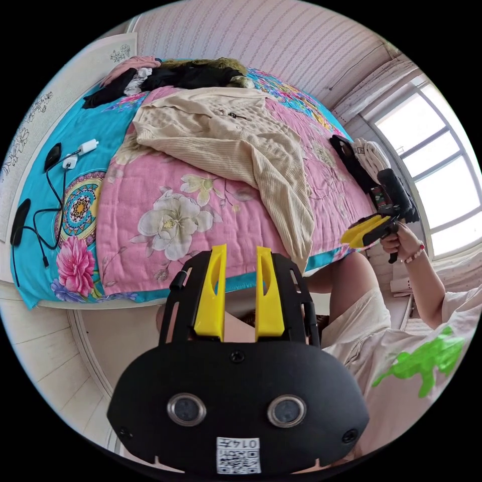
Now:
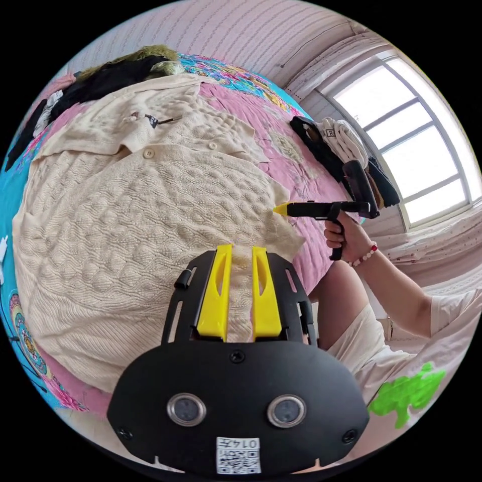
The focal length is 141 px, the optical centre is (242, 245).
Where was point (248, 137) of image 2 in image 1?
[295, 142]
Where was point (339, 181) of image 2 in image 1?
[366, 192]
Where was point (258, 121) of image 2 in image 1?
[304, 133]
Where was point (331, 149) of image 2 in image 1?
[361, 164]
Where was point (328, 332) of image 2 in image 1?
[339, 305]
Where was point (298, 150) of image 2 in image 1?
[333, 160]
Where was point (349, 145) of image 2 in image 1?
[375, 161]
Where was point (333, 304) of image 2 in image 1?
[346, 281]
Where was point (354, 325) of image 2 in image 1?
[363, 299]
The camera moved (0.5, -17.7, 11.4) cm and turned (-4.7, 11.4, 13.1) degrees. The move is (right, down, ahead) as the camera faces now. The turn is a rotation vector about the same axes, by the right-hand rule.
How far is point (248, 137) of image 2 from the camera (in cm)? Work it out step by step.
Match in image 1: (295, 142)
Lens distortion: too large to triangulate
Estimated depth ≈ 33.7 cm
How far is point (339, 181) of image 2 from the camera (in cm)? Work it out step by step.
Match in image 1: (366, 192)
Lens distortion: too large to triangulate
Estimated depth ≈ 59.6 cm
